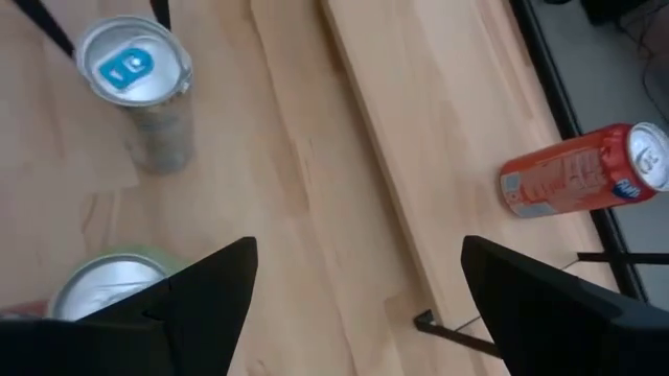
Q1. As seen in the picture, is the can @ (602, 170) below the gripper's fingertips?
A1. no

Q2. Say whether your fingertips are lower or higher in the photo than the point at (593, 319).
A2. higher

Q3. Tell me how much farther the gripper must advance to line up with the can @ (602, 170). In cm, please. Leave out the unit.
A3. 15

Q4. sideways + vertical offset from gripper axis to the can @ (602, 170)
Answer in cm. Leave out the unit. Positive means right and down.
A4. 20, 2

